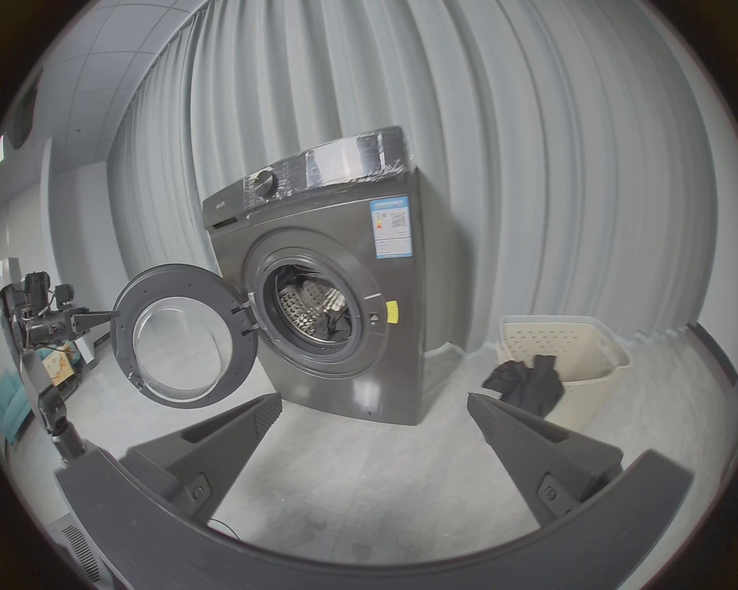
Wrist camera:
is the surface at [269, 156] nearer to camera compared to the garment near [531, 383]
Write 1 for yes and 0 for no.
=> 0
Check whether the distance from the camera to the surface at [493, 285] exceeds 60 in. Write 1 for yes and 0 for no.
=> 0
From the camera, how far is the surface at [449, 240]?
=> Approx. 0.768 m.
